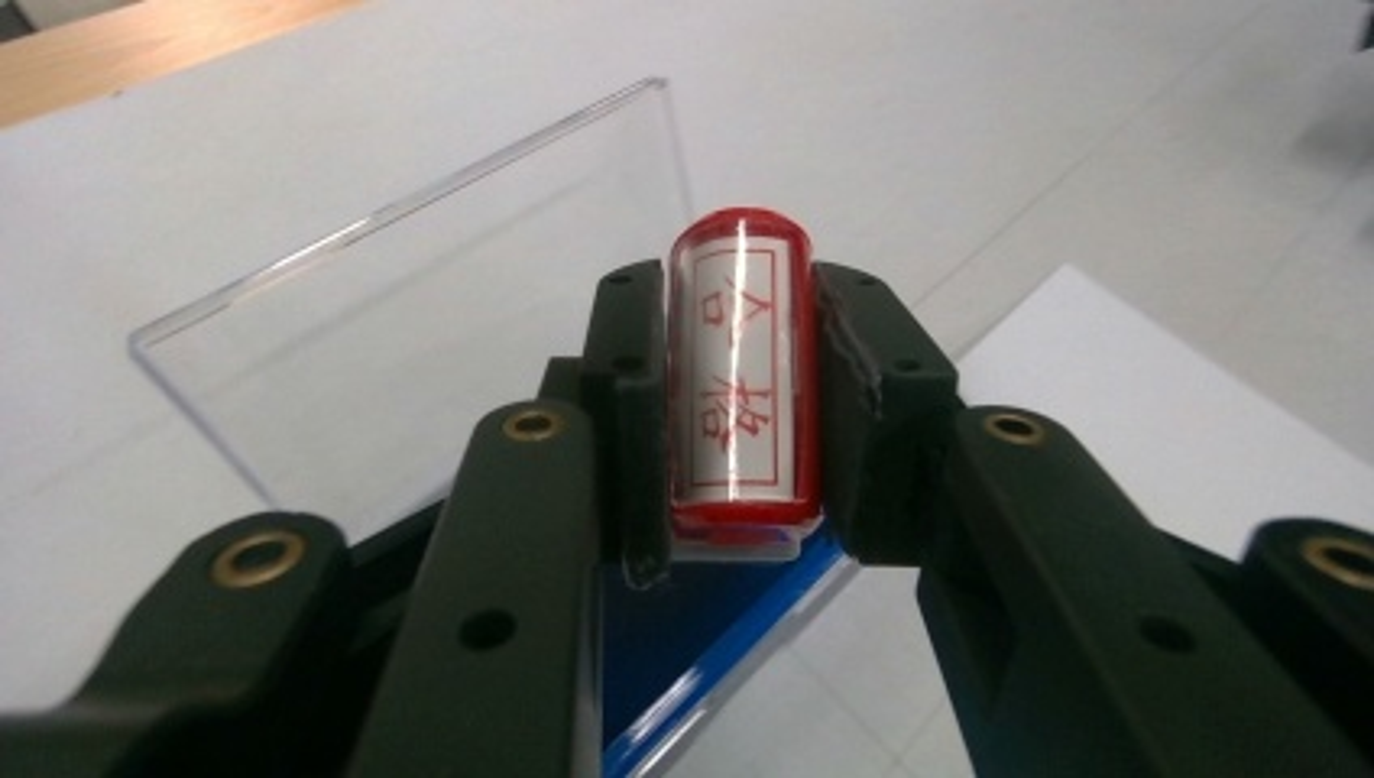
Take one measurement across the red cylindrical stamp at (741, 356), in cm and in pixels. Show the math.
True span ≈ 5.2 cm
Opposite edges: (738, 208), (746, 555)
Span in the image = √((746 − 738)² + (555 − 208)²) = 347 px
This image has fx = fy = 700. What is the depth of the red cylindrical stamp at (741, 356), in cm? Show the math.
Depth = focal length × true span / span in the image = 700 × 5.2 / 347 = 10.5 cm
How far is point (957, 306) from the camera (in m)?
0.271
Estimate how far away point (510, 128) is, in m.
0.306
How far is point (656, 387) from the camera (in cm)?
8.4
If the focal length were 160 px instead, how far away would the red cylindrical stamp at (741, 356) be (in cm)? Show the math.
Depth = focal length × true span / span in the image = 160 × 5.2 / 347 = 2.4 cm
